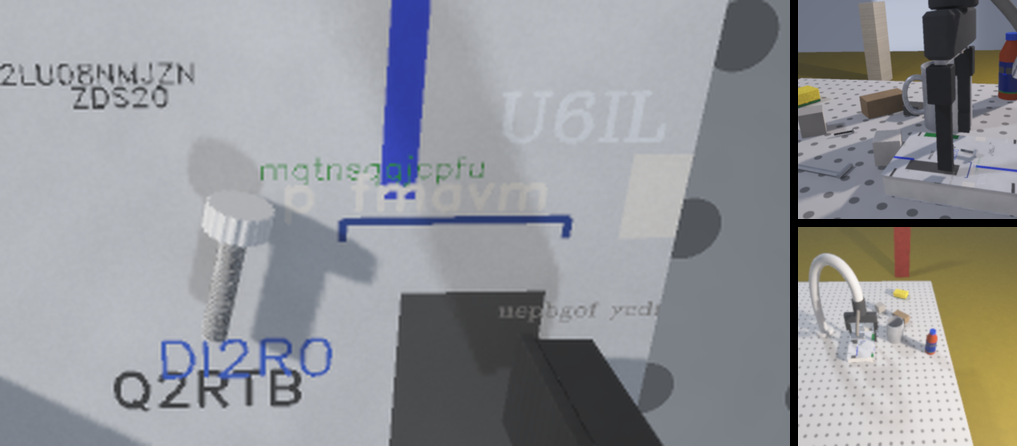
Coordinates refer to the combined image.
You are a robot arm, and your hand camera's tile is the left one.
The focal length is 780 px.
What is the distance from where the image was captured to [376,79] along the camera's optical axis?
0.106 metres

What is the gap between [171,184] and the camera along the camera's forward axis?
0.353ft

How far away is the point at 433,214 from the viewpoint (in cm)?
11.7

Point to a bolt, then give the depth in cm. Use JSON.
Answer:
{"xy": [234, 231], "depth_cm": 10.2}

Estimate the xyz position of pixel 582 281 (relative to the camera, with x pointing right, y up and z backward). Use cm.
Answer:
(2.8, -0.9, -12.7)

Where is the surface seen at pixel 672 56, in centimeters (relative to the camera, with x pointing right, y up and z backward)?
(3.7, 2.3, -11.3)

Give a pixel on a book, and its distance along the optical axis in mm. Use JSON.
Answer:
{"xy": [295, 50], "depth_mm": 102}

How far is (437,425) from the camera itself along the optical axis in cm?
13.5

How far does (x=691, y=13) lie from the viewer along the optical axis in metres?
0.111

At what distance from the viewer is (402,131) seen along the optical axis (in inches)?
4.35

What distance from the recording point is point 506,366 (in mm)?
132

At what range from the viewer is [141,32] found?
0.097 meters
